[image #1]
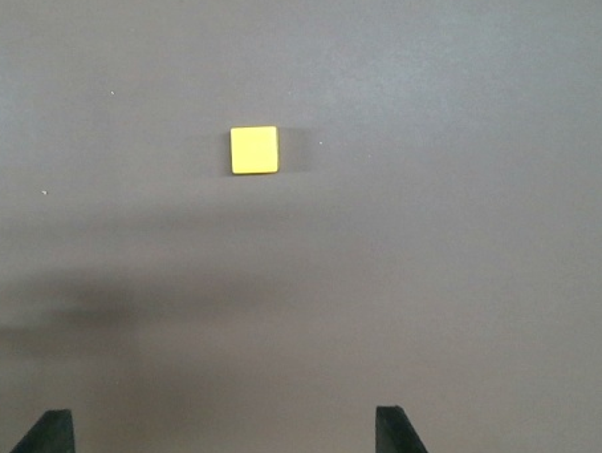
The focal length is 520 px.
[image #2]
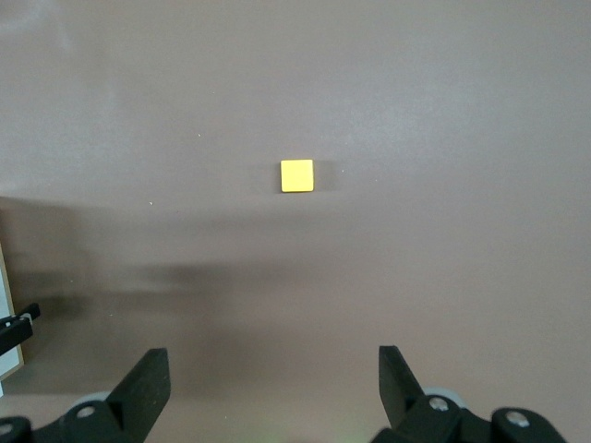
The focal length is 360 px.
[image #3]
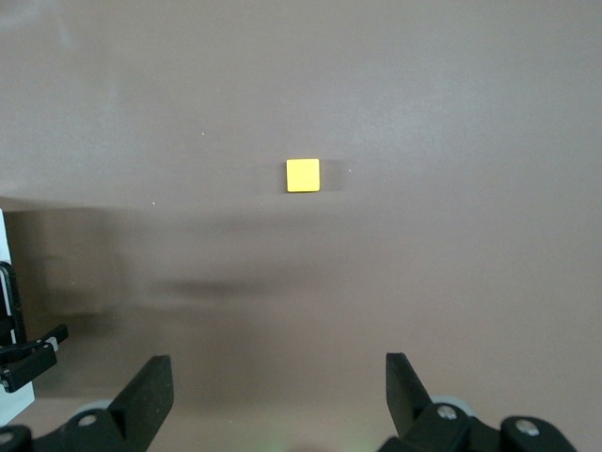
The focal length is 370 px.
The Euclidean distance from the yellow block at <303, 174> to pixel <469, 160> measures 27.0 centimetres.
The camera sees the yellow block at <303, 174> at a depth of 58.5 centimetres.
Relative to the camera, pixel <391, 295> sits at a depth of 64.0 centimetres.
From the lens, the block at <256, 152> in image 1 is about 58.2 centimetres away.
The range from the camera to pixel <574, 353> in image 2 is 62.7 centimetres.
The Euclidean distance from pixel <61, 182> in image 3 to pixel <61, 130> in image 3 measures 9.2 centimetres.
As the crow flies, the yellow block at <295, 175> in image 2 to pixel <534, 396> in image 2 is 59.1 centimetres.
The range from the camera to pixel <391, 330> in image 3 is 65.1 centimetres.
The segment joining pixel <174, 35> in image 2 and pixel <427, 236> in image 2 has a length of 55.0 centimetres.
